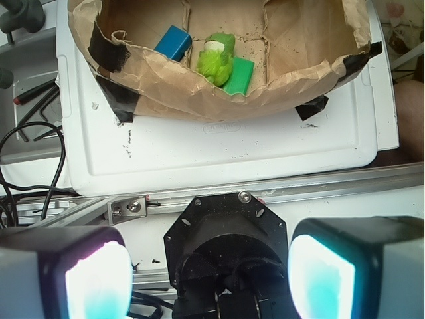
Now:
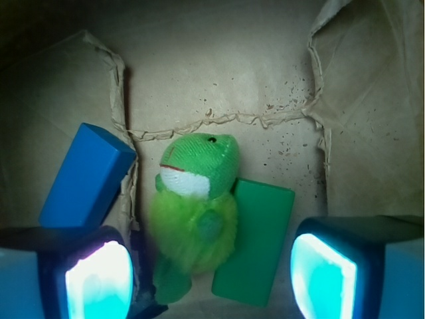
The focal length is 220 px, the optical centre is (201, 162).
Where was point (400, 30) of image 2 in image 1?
[302, 8]
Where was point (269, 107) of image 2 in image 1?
[247, 33]
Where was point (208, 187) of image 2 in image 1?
[224, 48]
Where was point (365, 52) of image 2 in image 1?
[286, 16]
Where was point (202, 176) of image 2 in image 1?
[222, 43]
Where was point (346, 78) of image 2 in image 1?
[277, 25]
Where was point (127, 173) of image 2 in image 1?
[187, 49]
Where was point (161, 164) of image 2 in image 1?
[205, 41]
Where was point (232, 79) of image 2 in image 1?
[234, 20]
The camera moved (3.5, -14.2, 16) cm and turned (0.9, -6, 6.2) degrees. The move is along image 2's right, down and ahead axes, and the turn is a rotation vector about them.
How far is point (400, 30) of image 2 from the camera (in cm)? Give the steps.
In image 1: (302, 8)
Lens distortion: too large to triangulate
Estimated depth ≈ 9.6 cm
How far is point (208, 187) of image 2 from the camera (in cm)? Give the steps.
In image 1: (224, 48)
Lens distortion: small
With the camera's turn undone = (224, 48) rotated by (-0.9, 6, -6.2) degrees = (235, 48)
Shift in y = 48 - 187 = -139 px
Pixels from centre = 48 - 162 = -114 px
Depth = (focal length · move down - pixels from centre · move ahead) / shift = (220 · (-14.2) - (-114) · 16) / (-139) = (-3124 - (-1824)) / (-139) = -1300 / (-139) = 9.4 cm
